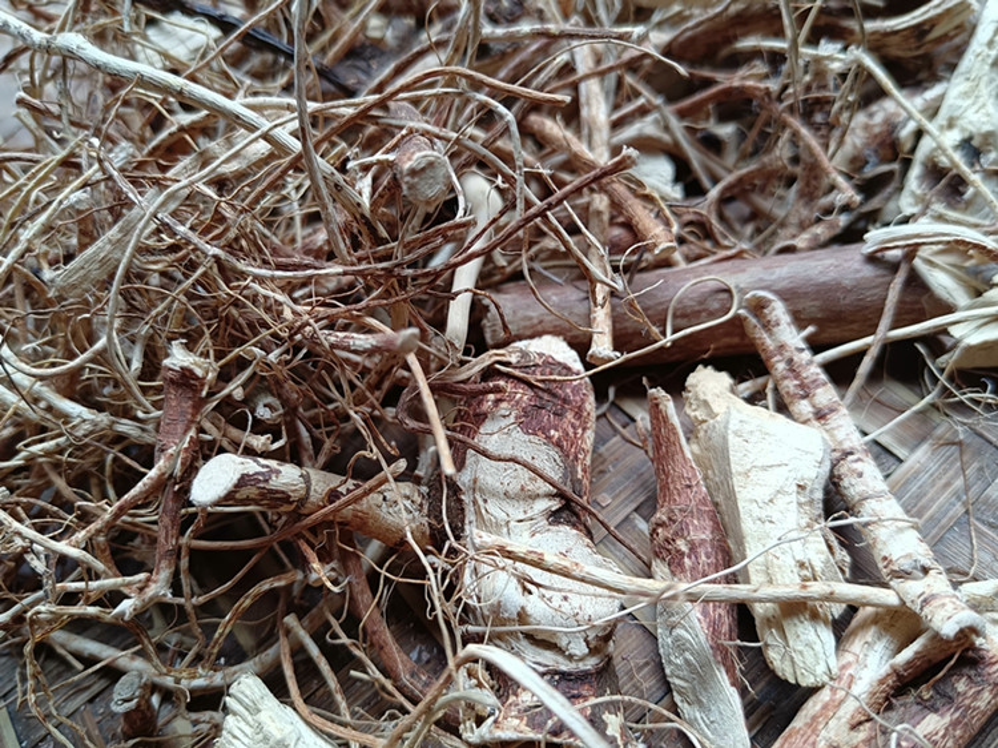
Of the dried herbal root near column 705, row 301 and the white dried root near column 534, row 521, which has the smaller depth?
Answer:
the white dried root
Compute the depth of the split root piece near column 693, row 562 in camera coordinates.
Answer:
15.6 centimetres
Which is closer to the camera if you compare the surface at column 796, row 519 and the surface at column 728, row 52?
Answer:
the surface at column 796, row 519
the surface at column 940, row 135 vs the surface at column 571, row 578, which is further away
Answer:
the surface at column 940, row 135
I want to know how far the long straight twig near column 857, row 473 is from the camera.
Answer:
15.8 centimetres
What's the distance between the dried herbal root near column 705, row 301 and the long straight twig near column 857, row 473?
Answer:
4.3 centimetres
